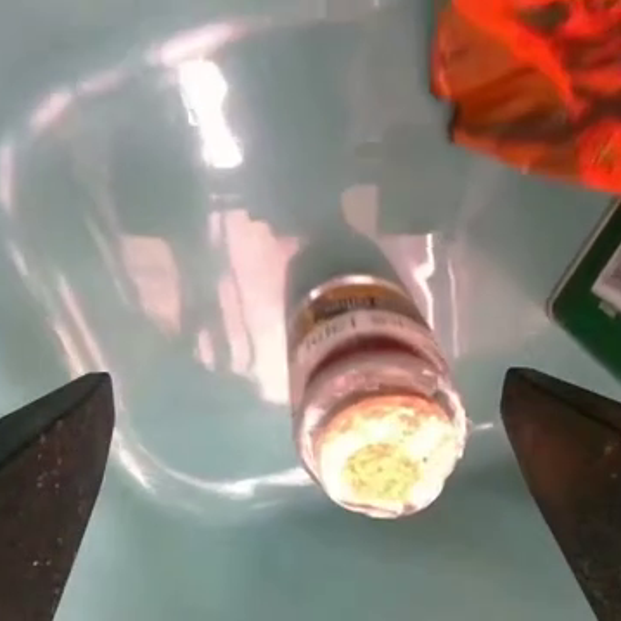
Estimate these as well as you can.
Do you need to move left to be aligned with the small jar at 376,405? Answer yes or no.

No.

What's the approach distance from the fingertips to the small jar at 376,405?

6 mm.

